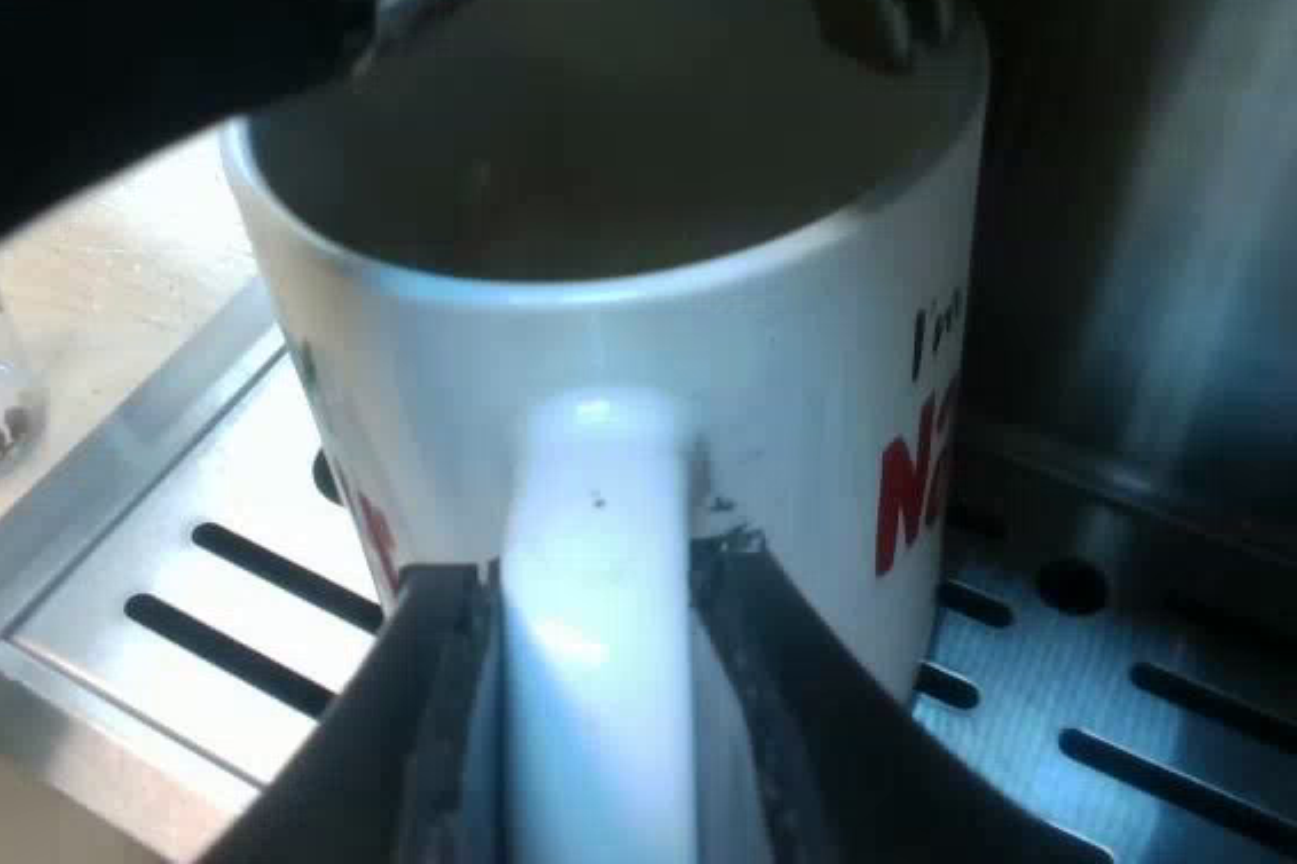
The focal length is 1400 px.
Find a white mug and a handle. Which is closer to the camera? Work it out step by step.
White mug: at (592, 360), depth ≈ 13.6 cm
Handle: at (596, 542), depth ≈ 11.4 cm
Comparison: 11.4 < 13.6
Closer: handle
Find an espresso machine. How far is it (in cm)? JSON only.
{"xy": [118, 674], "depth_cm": 20.8}
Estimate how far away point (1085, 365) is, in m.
0.223
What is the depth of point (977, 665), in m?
0.209
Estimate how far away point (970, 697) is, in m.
0.208
